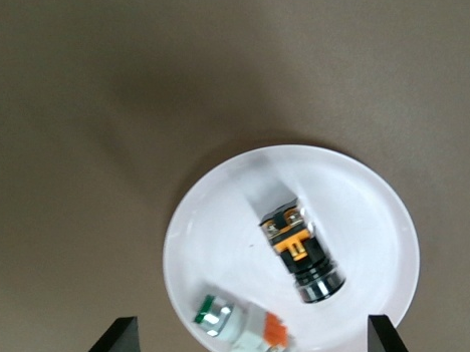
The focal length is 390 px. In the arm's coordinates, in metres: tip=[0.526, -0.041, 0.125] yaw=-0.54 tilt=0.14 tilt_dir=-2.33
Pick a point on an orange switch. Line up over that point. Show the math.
Orange switch: at (301, 250)
Spot straight below the gripper: (265, 231)
Gap right in the image ≈ 0.025 m
Gap up in the image ≈ -0.010 m
Image right, in the arm's axes = (cos(yaw), sin(yaw)) = (cos(-0.54), sin(-0.54)) = (0.858, -0.514)
Image up, in the arm's axes = (-sin(yaw), cos(yaw)) = (0.514, 0.858)
Move = gap right × image right + gap up × image up = 0.025 × (0.858, -0.514) + (-0.010) × (0.514, 0.858) = (0.016, -0.021) m
New position = tip + move = (0.526, -0.041) + (0.016, -0.021) = (0.542, -0.062) m
Distance to move = √(0.016² + (-0.021)²) = 0.026 m
Lined up already (within 0.02 m)? 0.026 ≥ 0.02, so no
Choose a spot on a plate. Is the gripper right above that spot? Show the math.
Plate: at (381, 205)
Spot straight below the gripper: (265, 231)
Gap right in the image ≈ 0.082 m
Gap up in the image ≈ 0.011 m
Image right, in the arm's axes = (cos(yaw), sin(yaw)) = (cos(-0.54), sin(-0.54)) = (0.858, -0.514)
Image up, in the arm's axes = (-sin(yaw), cos(yaw)) = (0.514, 0.858)
Move = gap right × image right + gap up × image up = 0.082 × (0.858, -0.514) + 0.011 × (0.514, 0.858) = (0.076, -0.033) m
New position = tip + move = (0.526, -0.041) + (0.076, -0.033) = (0.602, -0.074) m
Distance to move = √(0.076² + (-0.033)²) = 0.083 m
Lined up (within 0.02 m)? 0.083 ≥ 0.02, so no
